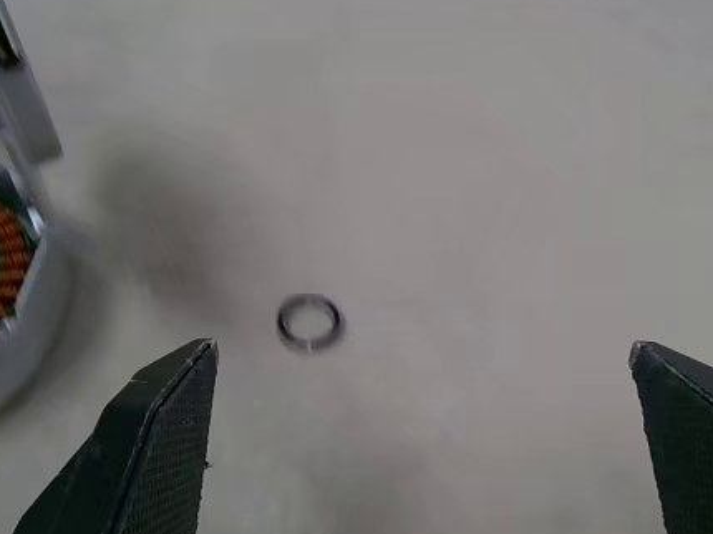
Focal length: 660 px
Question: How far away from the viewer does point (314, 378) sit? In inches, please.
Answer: around 7.1 in

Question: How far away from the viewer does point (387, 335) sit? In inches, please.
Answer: around 7.6 in

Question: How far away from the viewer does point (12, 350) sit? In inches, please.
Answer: around 6.5 in

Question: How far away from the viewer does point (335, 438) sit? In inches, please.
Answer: around 6.6 in

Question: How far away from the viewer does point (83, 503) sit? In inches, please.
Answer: around 2.6 in

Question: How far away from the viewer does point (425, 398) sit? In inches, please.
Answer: around 6.9 in

